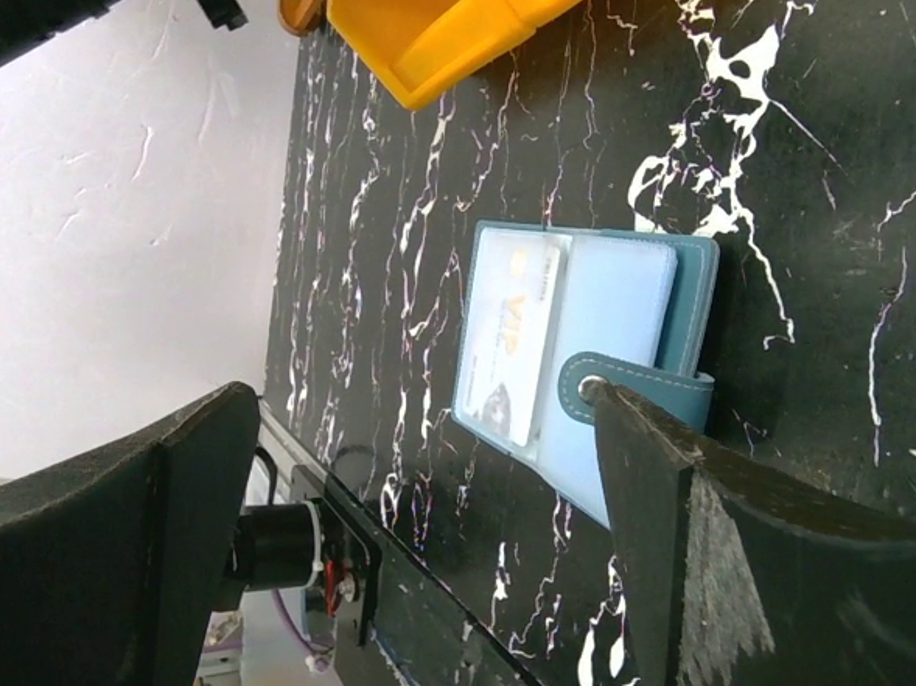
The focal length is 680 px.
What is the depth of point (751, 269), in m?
0.20
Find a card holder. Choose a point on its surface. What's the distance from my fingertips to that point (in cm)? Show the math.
Where the fingertips would meet: pixel (421, 399), depth ≈ 14.9 cm
Card holder: pixel (632, 301), depth ≈ 22.6 cm
Ahead = object depth - fingertip depth = 22.6 - 14.9 = 7.7 cm
Right of the fingertips ≈ 6.7 cm
Down from the fingertips ≈ -2.4 cm
Straight-line distance = √(ahead² + right² + down²) = √(7.7² + 6.7² + (-2.4)²) = 10.5 cm
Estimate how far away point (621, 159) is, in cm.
25.9
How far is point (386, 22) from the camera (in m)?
0.35
